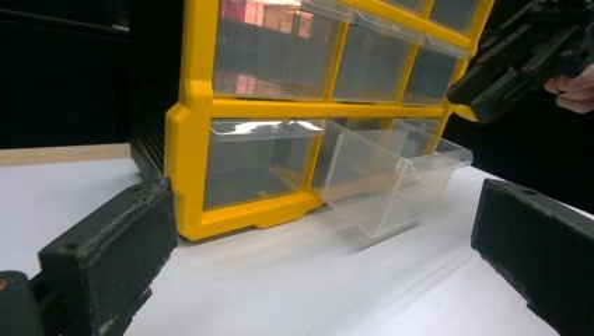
What's the distance from my viewpoint to pixel (250, 294)? No need to be exact. Tell me briefly.
Answer: Around 9 inches.
At what distance from the camera does pixel (175, 262) appear? No need to be exact. Tell me briefly.
Answer: Its depth is about 9 inches.
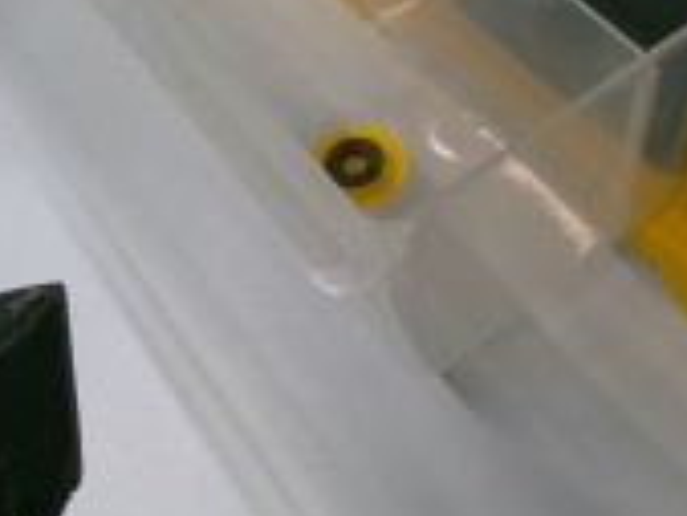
What's the distance from my viewpoint to pixel (676, 453)? No need to be exact. Tell me briefly.
Answer: Around 9 inches.
At what distance from the camera does pixel (335, 428) appear? No need to be exact. Tell me briefly.
Answer: Its depth is about 10 inches.
